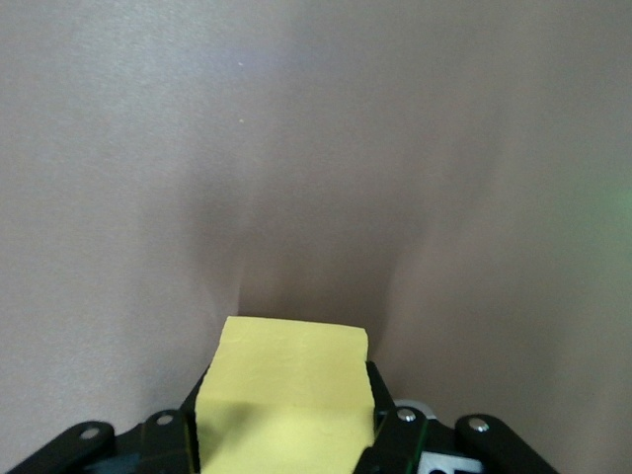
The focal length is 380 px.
depth from camera for the spot at pixel (x=456, y=272)
A rough figure will do. Spell it out.
Answer: Twenty-one centimetres
Which one's nearer, the spot at pixel (x=384, y=434) or the spot at pixel (x=153, y=227)?
Answer: The spot at pixel (x=384, y=434)
What depth would a depth sensor at the camera report for the spot at pixel (x=97, y=55)? A rough figure will do. Spell it out.
Answer: Fifteen centimetres
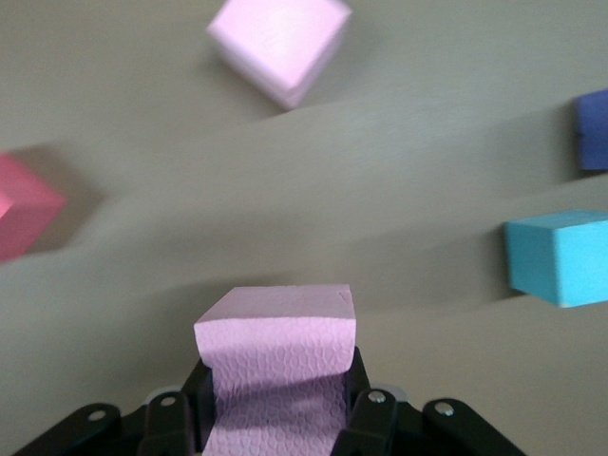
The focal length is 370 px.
depth from camera for the spot at pixel (x=93, y=332)
A rough figure will do. Spell it out.
Answer: Thirty centimetres
Which one's nearer, the spot at pixel (x=61, y=292) or the spot at pixel (x=291, y=52)?
Answer: The spot at pixel (x=291, y=52)
What depth would a depth sensor at the camera report for the spot at pixel (x=238, y=206)? A rough figure will do. Spell it out.
Answer: Thirty centimetres
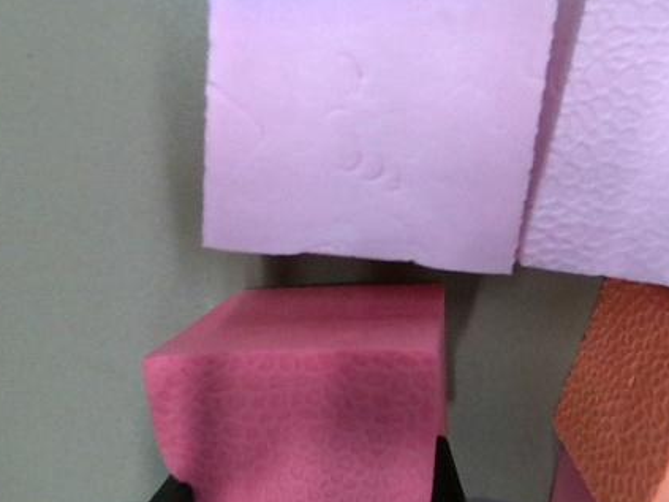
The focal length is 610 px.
depth from camera for the spot at pixel (x=233, y=48)
A rough figure will do. Spell it out.
Answer: Eleven centimetres
Which one's nearer, the spot at pixel (x=151, y=450) or the spot at pixel (x=574, y=8)?
Answer: The spot at pixel (x=574, y=8)
What depth would a depth sensor at the camera report for the spot at pixel (x=619, y=157)? A rough figure will do. Spell it out.
Answer: Eleven centimetres
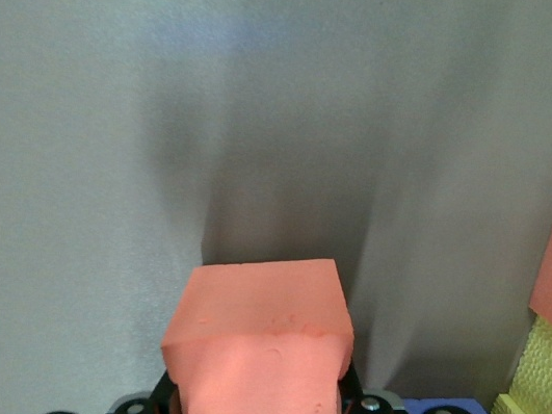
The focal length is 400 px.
depth from camera for the spot at pixel (x=314, y=368)
A rough figure will do. Spell it out.
Answer: Twelve centimetres
Which one's nearer, the spot at pixel (x=289, y=390) or the spot at pixel (x=352, y=181)?
Answer: The spot at pixel (x=289, y=390)
What depth would a depth sensor at the camera report for the spot at pixel (x=484, y=112)? A rough figure will do. Spell it out.
Answer: Eighteen centimetres
